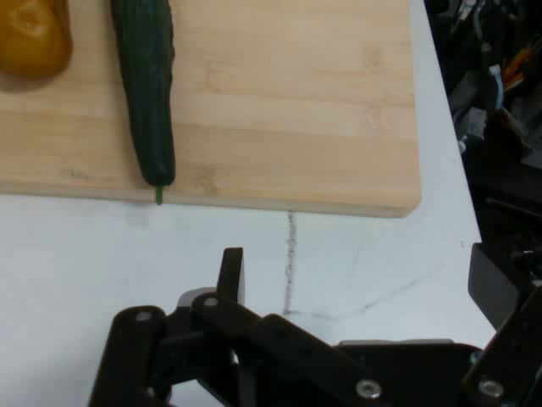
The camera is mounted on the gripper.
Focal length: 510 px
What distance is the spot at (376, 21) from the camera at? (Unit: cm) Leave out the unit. 36.3
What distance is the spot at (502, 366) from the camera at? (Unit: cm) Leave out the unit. 10.0
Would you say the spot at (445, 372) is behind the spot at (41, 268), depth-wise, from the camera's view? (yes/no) no
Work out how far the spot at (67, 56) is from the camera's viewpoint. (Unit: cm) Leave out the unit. 30.6
